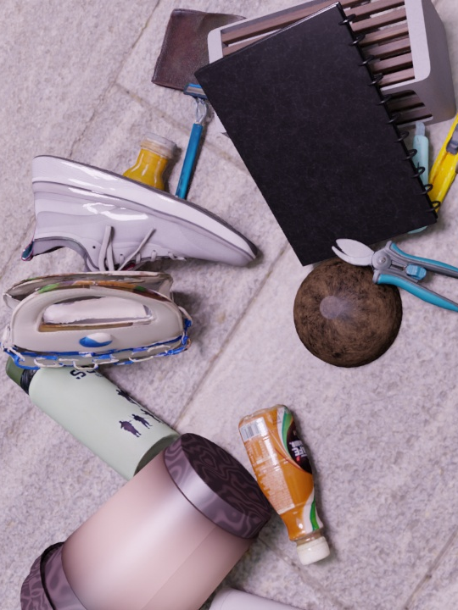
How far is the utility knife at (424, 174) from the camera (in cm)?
81.8
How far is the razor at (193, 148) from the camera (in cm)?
92.7
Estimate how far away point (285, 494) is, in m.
0.80
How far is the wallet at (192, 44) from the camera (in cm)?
93.9
